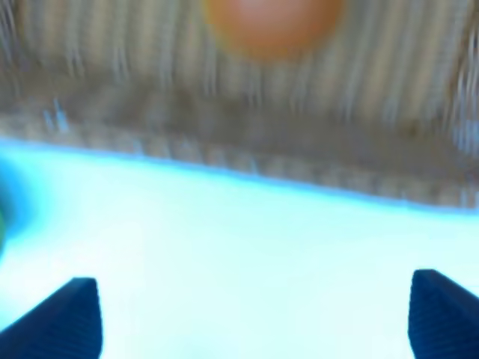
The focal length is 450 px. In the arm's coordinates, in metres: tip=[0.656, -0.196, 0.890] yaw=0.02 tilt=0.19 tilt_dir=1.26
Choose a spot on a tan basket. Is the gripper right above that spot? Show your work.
Tan basket: at (371, 115)
Going straight down, the gripper lands at: (229, 179)
Error right in the image ~ 0.078 m
Error up in the image ~ 0.038 m
Image right, in the arm's axes = (cos(yaw), sin(yaw)) = (cos(0.02), sin(0.02)) = (1.000, 0.020)
Image up, in the arm's axes = (-sin(yaw), cos(yaw)) = (-0.020, 1.000)
Move = error right * image right + error up * image up = 0.078 * (1.000, 0.020) + 0.038 * (-0.020, 1.000) = (0.077, 0.040) m
Goal = tip + move = (0.656, -0.196) + (0.077, 0.040) = (0.733, -0.156) m
Length of the move = sqrt(0.077**2 + 0.040**2) = 0.087 m
Lined up (within 0.02 m)? 0.087 >= 0.02, so no
